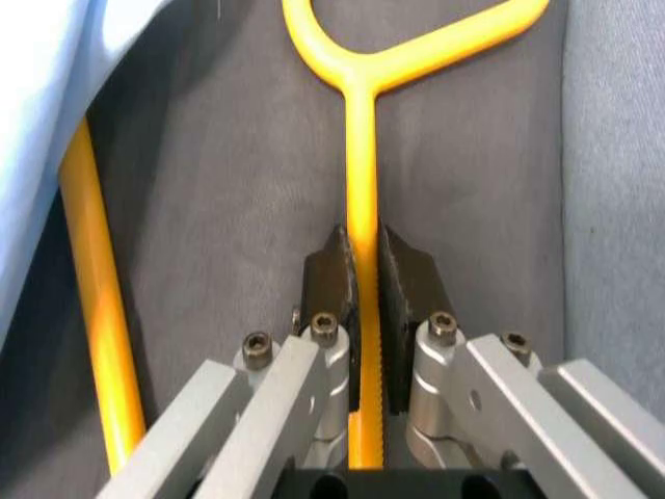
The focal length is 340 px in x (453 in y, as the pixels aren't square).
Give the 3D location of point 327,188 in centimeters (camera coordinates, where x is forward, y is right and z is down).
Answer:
(15.9, -0.1, -2.2)

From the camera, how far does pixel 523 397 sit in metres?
0.065

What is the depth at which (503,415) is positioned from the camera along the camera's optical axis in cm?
6.7

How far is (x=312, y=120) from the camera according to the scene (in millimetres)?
160

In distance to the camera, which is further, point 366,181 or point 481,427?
point 366,181

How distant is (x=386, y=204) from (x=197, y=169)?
0.089 meters

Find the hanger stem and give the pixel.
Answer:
(360,156)

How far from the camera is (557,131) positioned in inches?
6.32

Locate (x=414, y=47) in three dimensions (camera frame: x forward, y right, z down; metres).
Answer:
(0.146, 0.037, -0.067)

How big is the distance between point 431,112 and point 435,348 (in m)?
0.103

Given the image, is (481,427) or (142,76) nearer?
(481,427)

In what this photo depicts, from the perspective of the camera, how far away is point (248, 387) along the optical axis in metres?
0.080

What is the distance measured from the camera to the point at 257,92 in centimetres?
15.9

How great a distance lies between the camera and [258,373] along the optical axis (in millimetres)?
84

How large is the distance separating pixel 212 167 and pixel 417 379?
0.116 m

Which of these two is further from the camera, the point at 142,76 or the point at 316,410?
the point at 142,76

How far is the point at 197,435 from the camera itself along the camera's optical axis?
0.064m

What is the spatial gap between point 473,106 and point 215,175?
0.412 ft
